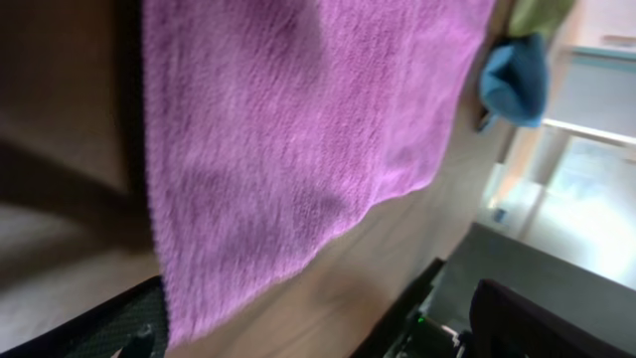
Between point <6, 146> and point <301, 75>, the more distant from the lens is point <301, 75>.
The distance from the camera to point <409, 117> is 0.238 m.
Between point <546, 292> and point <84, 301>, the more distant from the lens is point <546, 292>.
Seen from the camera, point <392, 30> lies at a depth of 0.160 m.
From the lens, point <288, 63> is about 0.121 m away.
